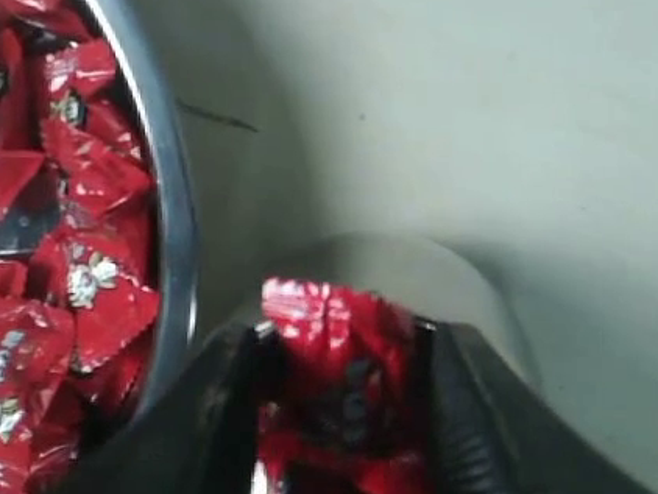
Scanning the image right to left, which of the red candy at (329, 318) or the cup at (485, 285) would the arm reach last? the red candy
Right or left: which direction should I push the cup at (485, 285) to widen its gap from the photo's centre line? right
To make the red candy at (329, 318) as far from the camera as the cup at (485, 285), which way would the red candy at (329, 318) need to move, toward the camera or away from the camera? away from the camera
Would the red candy at (329, 318) take up less of the picture if it were relocated to the cup at (485, 285)'s position? yes
